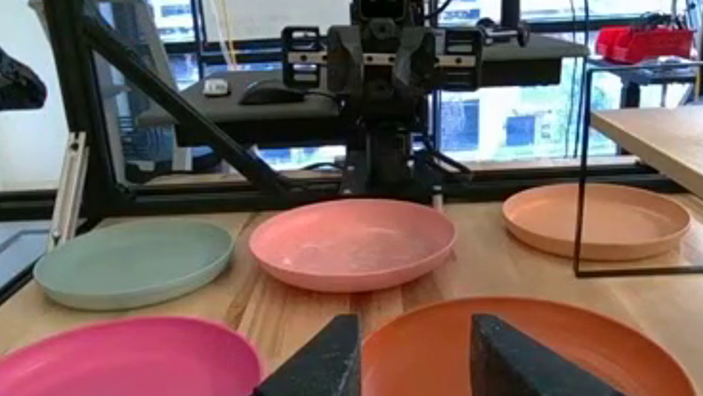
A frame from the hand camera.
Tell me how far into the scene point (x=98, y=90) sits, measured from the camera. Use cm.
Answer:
Around 73.5cm.
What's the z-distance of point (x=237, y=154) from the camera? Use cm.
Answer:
Around 75.0cm.
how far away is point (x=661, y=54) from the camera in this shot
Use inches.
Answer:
Around 99.3in.
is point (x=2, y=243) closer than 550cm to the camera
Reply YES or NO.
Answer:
YES.
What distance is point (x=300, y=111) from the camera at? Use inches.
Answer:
Around 42.3in.
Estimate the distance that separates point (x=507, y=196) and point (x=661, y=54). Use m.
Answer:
Around 2.145m.
